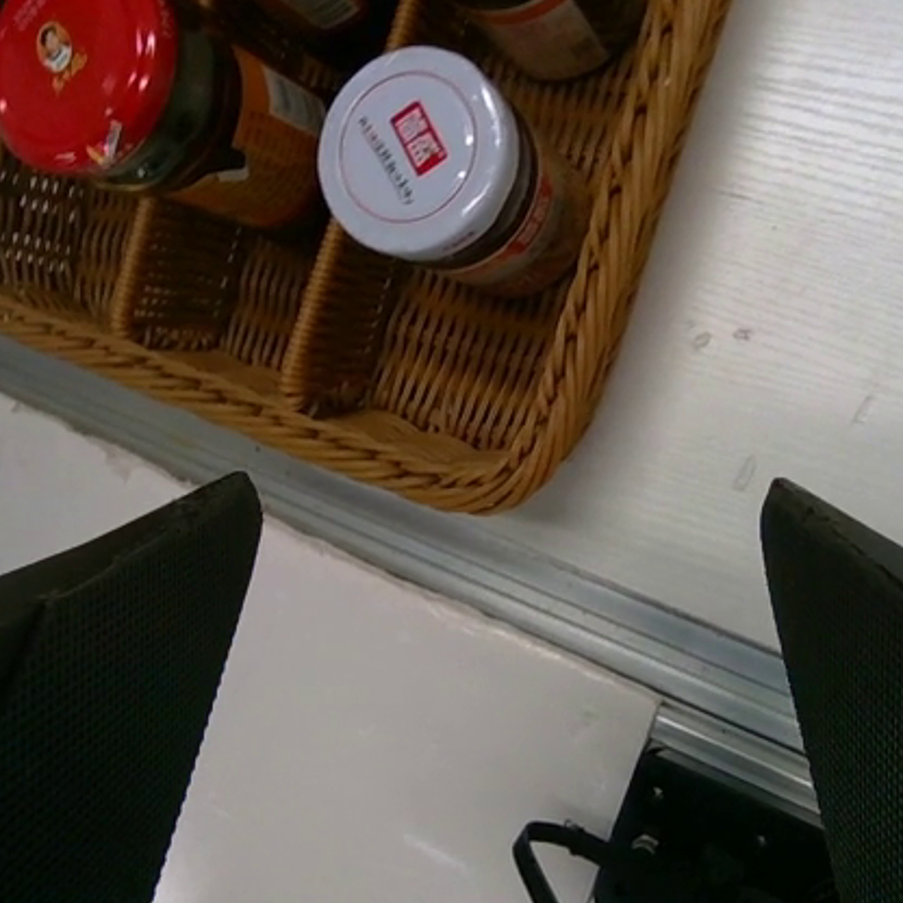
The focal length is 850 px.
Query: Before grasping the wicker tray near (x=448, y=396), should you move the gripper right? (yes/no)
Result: no
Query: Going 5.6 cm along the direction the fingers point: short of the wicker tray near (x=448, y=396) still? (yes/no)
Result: yes
